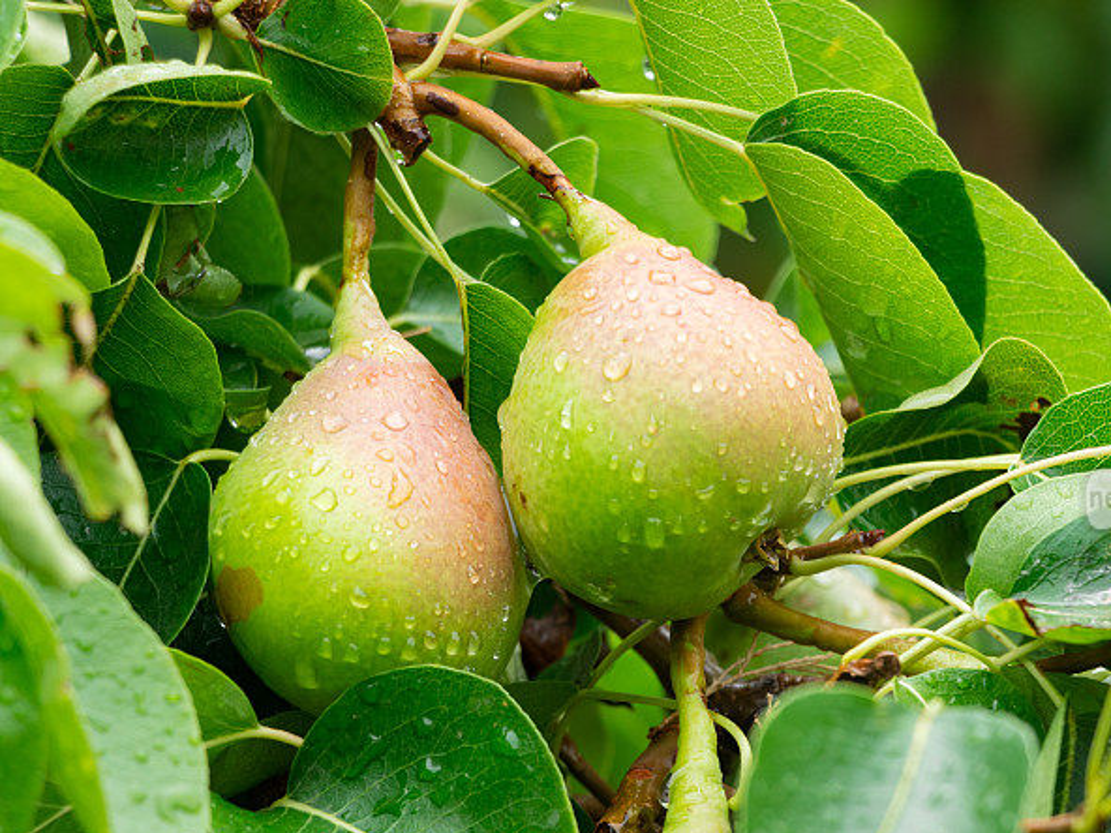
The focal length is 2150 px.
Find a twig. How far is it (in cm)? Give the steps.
Position in the image: (490, 62)
Edges: (387, 40), (597, 83)
Size in the image = sqrt((597 - 387)^2 + (83 - 40)^2) = 214 px
Real size: about 4.5 cm
Depth = focal length * real size / size in the image = 2150 * 4.5 / 214 = 45.2 cm
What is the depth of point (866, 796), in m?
0.316
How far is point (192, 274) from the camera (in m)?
0.445
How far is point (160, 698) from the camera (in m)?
0.327
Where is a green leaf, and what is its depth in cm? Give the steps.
Position in the image: (417, 803)
Edges: (214, 815), (563, 792)
Size in the image = sqrt((563 - 214)^2 + (815 - 792)^2) = 350 px
Real size: about 5.8 cm
Depth = focal length * real size / size in the image = 2150 * 5.8 / 350 = 35.6 cm
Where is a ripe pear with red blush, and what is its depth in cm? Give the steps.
Position in the image: (365, 524)
Edges: (361, 678), (365, 280)
Size in the image = sqrt((365 - 361)^2 + (678 - 280)^2) = 398 px
Real size: about 7.1 cm
Depth = focal length * real size / size in the image = 2150 * 7.1 / 398 = 38.4 cm
